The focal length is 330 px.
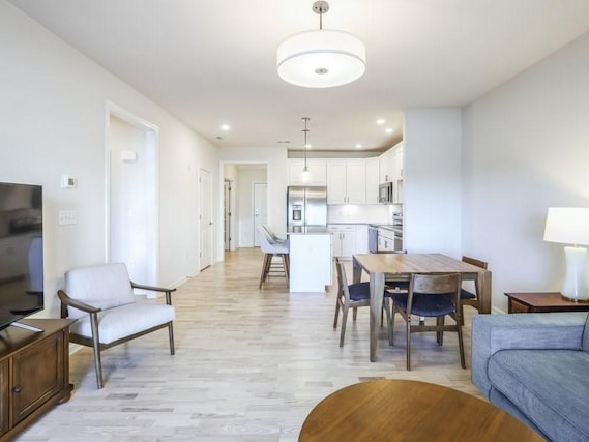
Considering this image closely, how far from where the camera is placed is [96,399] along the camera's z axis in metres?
2.17

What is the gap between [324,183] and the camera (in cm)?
780

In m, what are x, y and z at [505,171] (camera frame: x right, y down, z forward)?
(2.40, -0.56, 3.66)

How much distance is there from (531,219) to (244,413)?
3.20m

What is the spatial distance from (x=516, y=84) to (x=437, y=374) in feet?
10.2

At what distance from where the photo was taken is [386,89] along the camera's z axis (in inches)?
151

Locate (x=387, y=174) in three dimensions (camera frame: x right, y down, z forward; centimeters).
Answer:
(195, -97, 679)

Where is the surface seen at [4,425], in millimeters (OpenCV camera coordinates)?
(-1463, 1035, 1679)

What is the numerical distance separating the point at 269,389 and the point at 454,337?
1.95m

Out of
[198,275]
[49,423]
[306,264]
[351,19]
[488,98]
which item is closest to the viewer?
[49,423]

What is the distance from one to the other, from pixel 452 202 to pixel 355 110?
193cm

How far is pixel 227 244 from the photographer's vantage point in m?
9.68

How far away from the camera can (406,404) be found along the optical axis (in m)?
1.34

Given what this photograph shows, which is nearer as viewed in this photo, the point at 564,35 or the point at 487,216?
the point at 564,35

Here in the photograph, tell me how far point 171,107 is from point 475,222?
14.5ft

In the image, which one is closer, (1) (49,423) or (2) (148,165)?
(1) (49,423)

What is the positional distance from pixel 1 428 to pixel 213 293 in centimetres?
315

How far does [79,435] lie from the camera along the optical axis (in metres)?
1.83

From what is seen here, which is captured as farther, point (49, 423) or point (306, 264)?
point (306, 264)

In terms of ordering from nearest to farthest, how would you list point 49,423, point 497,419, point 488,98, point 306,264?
1. point 497,419
2. point 49,423
3. point 488,98
4. point 306,264

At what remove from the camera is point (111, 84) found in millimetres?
3455

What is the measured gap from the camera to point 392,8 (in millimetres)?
2279

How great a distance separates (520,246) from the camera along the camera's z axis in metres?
3.41
